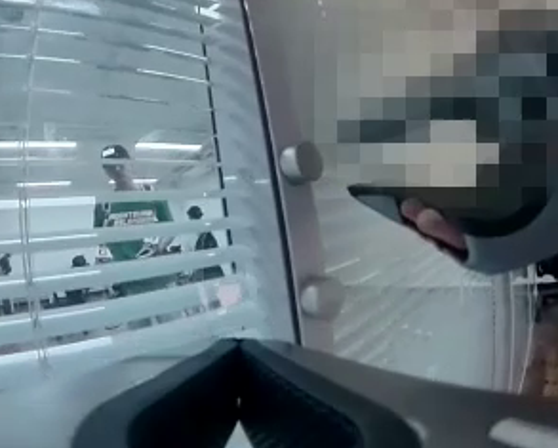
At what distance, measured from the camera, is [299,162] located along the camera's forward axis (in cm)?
17.8

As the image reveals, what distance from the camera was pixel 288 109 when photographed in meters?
0.193

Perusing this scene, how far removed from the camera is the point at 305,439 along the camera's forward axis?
0.233 ft

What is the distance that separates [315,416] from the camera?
0.225 feet

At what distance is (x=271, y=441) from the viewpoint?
0.084m

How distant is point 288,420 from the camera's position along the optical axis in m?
0.077

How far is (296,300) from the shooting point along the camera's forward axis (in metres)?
0.174

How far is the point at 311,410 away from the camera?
0.070 metres

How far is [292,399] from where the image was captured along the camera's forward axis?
0.249 feet
